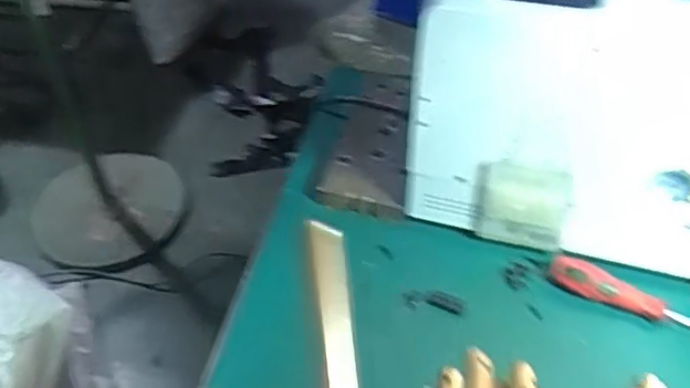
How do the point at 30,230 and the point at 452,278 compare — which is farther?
the point at 30,230

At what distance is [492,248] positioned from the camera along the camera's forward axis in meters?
0.747

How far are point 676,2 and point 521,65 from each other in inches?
4.82

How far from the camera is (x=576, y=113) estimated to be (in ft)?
2.000

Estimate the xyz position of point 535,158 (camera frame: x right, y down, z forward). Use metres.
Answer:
(0.178, -0.035, 0.653)

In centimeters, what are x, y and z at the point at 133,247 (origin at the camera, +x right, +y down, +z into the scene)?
(-58.3, 14.5, 183.2)

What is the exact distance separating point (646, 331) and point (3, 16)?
2592 millimetres

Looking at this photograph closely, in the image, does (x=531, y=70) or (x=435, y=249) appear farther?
(x=435, y=249)

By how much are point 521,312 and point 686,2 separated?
1.092 ft

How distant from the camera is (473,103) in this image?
0.627 meters

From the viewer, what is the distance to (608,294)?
0.690 meters

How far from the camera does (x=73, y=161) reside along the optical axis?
206.7 centimetres

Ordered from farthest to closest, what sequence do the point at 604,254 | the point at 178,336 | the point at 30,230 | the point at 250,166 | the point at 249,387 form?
the point at 250,166, the point at 30,230, the point at 178,336, the point at 604,254, the point at 249,387

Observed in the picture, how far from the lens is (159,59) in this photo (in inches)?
103.99

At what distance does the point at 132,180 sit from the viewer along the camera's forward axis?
6.478 ft

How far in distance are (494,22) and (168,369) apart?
129.6 cm

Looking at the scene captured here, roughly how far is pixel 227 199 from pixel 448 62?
5.075 ft

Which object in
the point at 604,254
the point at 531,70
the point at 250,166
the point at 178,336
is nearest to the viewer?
the point at 531,70

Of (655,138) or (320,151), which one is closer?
(655,138)

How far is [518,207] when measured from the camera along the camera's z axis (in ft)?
2.307

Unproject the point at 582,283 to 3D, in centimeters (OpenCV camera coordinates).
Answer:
(22.9, 8.5, 69.4)

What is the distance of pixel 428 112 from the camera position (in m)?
0.658

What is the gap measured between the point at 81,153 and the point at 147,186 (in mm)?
290
